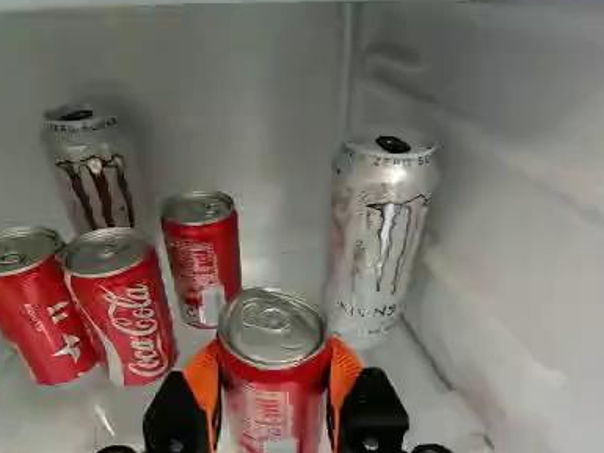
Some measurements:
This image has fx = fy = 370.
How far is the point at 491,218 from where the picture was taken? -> 0.221 m
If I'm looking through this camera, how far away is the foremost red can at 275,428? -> 0.170 m
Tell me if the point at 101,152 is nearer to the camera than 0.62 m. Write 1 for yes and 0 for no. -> 1
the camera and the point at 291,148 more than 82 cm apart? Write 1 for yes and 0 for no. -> 0
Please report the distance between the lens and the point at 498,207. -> 0.216 m
